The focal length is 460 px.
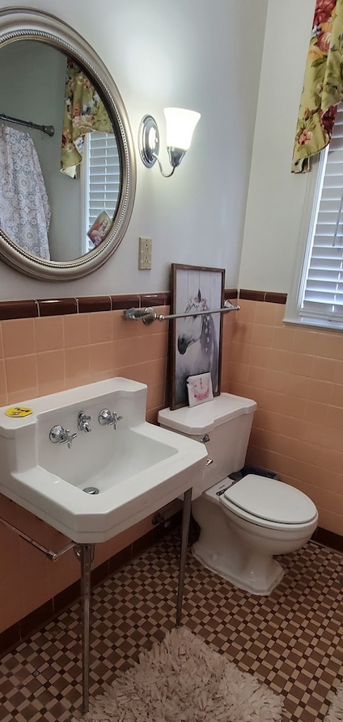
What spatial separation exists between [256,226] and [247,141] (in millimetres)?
352

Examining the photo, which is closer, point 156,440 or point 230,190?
point 156,440

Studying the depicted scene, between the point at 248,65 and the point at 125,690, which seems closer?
the point at 125,690

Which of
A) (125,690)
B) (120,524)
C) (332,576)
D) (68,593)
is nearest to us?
(120,524)

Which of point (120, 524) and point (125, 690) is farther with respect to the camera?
point (125, 690)

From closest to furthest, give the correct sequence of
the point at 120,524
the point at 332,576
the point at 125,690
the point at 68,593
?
the point at 120,524
the point at 125,690
the point at 68,593
the point at 332,576

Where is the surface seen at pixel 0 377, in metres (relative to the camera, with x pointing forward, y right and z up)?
(1.31, -0.49, -0.05)

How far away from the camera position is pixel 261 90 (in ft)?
7.18

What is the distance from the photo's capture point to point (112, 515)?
106 centimetres

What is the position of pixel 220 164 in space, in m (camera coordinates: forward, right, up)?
(2.07, 0.20, 0.81)

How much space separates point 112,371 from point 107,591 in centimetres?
93

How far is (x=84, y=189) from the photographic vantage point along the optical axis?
59.5 inches

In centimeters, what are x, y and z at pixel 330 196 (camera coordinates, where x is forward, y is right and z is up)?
(204, 66, 66)

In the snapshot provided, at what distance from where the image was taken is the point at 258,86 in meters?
2.19

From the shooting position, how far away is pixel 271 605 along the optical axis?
1792 millimetres

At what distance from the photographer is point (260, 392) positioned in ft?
7.65

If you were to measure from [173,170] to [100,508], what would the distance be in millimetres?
1271

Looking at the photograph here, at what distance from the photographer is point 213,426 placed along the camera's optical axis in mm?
1863

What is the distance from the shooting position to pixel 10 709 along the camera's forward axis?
4.24ft

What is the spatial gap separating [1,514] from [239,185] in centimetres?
172

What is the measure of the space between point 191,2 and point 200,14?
59 millimetres

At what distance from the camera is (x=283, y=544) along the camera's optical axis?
1717 millimetres

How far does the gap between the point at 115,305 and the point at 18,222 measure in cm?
45
